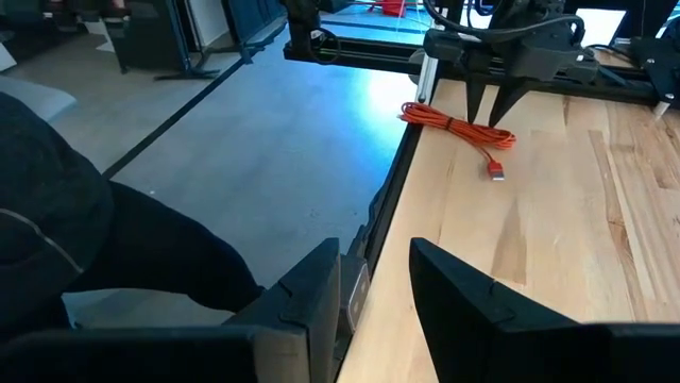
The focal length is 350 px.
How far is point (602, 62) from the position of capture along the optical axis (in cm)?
58.0

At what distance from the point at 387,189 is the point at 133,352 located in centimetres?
36.7

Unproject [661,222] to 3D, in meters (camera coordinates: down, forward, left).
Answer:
(0.031, 0.346, -0.319)

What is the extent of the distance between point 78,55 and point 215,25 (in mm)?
1161

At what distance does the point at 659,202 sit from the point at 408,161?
0.885 ft

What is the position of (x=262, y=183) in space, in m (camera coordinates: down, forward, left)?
(-0.042, 1.613, 0.391)

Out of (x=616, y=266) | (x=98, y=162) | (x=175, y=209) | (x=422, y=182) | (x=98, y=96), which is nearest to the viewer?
(x=616, y=266)

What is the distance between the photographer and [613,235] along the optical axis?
33.8 centimetres

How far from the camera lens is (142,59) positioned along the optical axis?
2397 millimetres

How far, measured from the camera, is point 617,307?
0.287 meters

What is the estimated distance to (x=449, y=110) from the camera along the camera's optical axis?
503 millimetres

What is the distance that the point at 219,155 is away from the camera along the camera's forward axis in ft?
5.791

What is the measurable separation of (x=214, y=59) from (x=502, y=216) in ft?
8.920

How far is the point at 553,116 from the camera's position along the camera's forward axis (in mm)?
481

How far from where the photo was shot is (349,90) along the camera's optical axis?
7.104ft

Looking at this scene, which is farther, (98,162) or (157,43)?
(157,43)

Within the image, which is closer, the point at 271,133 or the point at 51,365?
the point at 51,365
